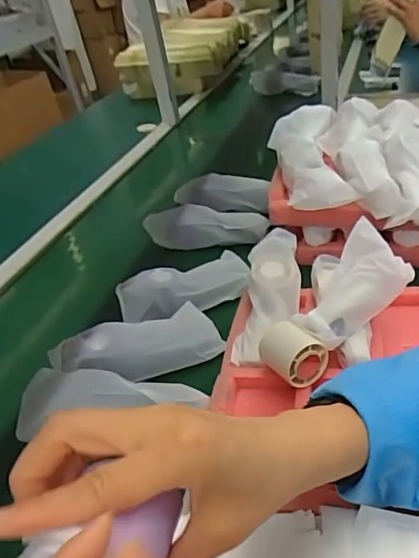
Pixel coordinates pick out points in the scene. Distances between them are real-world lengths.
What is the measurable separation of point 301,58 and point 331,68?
0.129 m

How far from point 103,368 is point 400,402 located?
1.108 ft

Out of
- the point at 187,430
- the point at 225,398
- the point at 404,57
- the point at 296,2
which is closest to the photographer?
the point at 187,430

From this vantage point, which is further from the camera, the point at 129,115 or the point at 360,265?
the point at 129,115

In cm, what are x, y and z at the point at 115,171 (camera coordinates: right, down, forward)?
(-17.1, -19.4, 105.0)

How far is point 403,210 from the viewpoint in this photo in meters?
0.610

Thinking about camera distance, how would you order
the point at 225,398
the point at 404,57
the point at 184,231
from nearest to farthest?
the point at 225,398
the point at 184,231
the point at 404,57

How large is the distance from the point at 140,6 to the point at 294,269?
96.5 centimetres

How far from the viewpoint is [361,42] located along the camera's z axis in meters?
1.818

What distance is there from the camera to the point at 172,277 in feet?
2.153

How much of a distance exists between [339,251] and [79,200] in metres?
0.507

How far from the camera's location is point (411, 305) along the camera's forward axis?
579mm

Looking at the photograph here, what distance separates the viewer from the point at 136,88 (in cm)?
153.1

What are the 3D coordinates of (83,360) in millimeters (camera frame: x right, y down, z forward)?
(-134, 93, 538)

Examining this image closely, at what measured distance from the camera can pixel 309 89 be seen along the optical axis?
58.42 inches

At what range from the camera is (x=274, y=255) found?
597mm

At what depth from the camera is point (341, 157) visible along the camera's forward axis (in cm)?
71.6

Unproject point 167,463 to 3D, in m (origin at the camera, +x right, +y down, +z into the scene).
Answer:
(-0.018, 0.079, 0.194)

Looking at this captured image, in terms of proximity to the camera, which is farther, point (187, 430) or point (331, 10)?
point (331, 10)

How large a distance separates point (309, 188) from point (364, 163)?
87mm

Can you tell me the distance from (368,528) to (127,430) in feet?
0.695

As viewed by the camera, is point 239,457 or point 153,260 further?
point 153,260

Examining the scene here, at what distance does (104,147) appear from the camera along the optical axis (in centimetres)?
144.8
